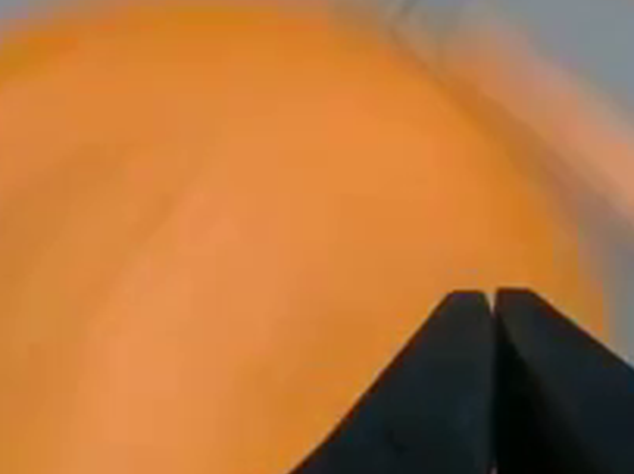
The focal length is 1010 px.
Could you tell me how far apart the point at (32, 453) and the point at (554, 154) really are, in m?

My estimate is 0.189m.

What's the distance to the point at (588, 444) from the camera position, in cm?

About 7.1cm from the camera.

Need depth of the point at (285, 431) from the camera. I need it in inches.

Estimated at 12.5in.

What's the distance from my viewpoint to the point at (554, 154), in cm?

It's roughly 32.7cm from the lens.

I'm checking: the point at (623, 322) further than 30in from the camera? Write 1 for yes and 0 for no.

0

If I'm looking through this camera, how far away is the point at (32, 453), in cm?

Its depth is about 32.0cm.

